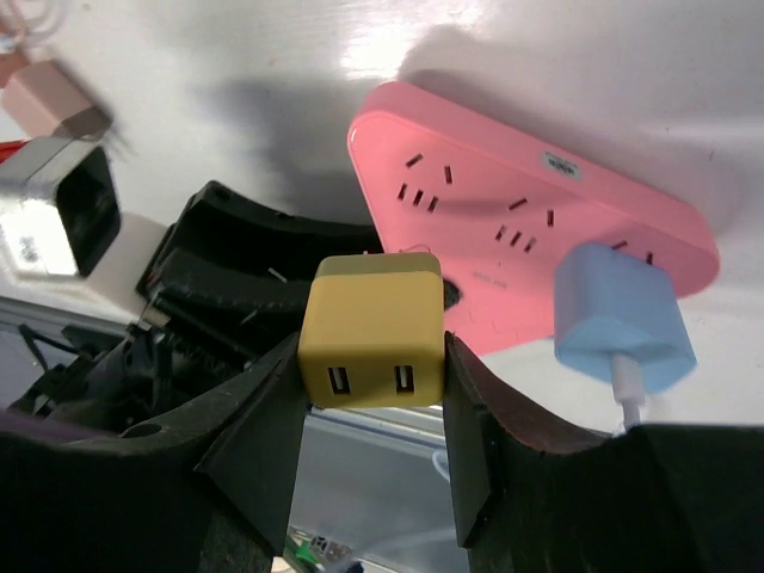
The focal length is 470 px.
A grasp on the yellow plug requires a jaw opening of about 39mm.
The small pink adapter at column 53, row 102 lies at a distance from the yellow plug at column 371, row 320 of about 251mm.
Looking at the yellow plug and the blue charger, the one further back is the blue charger.
